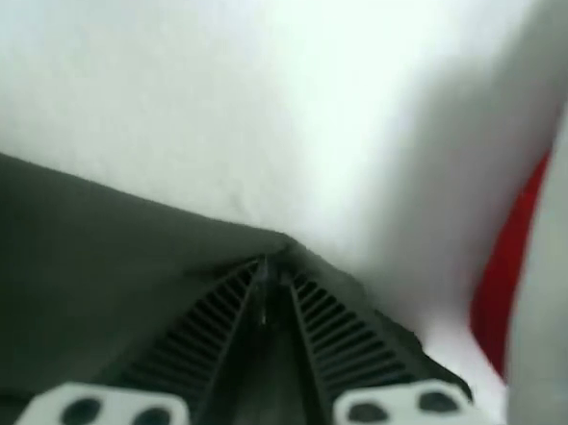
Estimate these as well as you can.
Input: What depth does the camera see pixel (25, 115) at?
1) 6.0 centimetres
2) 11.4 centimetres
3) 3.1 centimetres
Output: 2)
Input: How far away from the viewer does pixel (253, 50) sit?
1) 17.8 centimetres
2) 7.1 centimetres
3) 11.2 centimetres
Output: 3)
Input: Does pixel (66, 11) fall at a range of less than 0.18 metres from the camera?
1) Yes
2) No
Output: 1)
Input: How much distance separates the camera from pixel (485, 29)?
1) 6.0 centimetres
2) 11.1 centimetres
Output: 2)
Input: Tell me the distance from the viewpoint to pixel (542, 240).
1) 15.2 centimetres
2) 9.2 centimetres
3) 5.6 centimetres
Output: 2)
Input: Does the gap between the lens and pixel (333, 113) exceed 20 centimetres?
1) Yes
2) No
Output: 2)
